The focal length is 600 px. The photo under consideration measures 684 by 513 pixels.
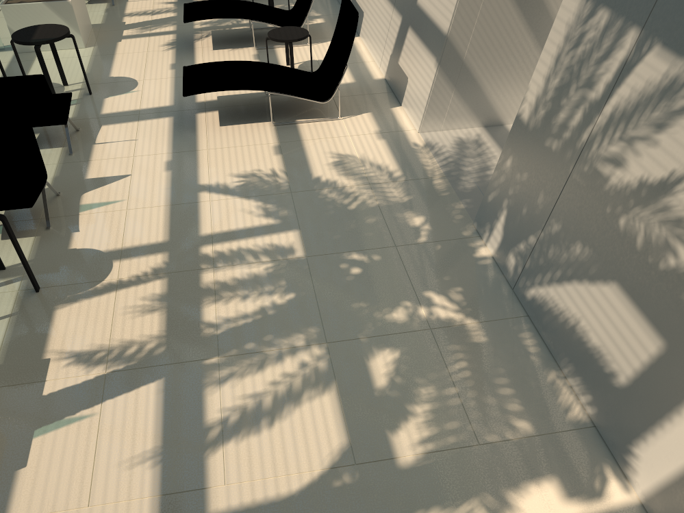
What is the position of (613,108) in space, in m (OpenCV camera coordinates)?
(1.75, -0.93, 4.10)

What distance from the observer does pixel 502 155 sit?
5413 millimetres

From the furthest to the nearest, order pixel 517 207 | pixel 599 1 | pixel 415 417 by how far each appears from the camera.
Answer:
pixel 517 207 > pixel 599 1 > pixel 415 417

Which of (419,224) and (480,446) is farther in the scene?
(419,224)

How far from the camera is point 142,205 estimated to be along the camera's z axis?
618 cm

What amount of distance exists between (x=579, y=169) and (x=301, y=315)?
229 centimetres

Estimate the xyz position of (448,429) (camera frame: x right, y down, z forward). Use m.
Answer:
(0.71, 1.14, 3.83)

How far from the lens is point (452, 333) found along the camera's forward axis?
15.0 feet

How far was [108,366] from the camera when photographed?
14.3ft

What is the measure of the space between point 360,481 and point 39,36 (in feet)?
23.0

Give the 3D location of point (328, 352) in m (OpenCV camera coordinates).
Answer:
(-0.10, 0.71, 4.44)

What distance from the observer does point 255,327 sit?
184 inches

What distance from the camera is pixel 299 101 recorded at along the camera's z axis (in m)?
8.18

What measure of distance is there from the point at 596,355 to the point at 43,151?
6305 mm

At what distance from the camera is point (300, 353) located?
444cm

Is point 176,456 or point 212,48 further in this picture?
point 212,48

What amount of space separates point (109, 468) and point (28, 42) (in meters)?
6.04

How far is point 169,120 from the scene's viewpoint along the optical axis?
25.5 ft

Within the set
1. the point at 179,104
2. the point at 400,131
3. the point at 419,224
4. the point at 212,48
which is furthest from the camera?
the point at 212,48

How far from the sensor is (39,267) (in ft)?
17.6

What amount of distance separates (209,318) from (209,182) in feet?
7.17

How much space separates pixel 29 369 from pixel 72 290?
0.93m
